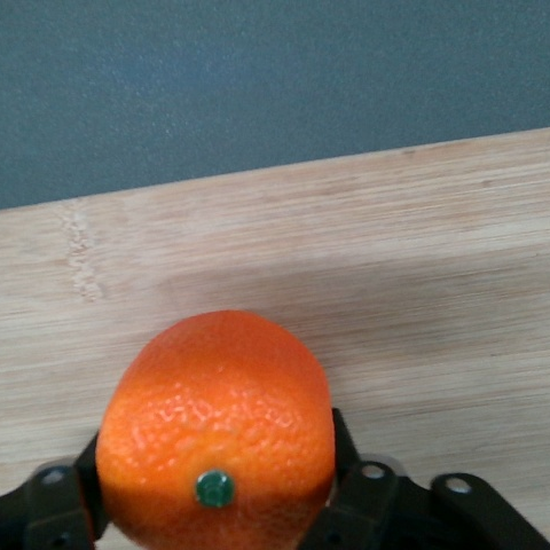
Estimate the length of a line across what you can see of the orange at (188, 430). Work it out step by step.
True size ~ 6.0 cm
Edges: (100, 430), (332, 430)
Apparent size = 332 - 100 = 232 px
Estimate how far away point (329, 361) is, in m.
0.15
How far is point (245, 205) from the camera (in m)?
0.14
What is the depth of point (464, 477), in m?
0.11
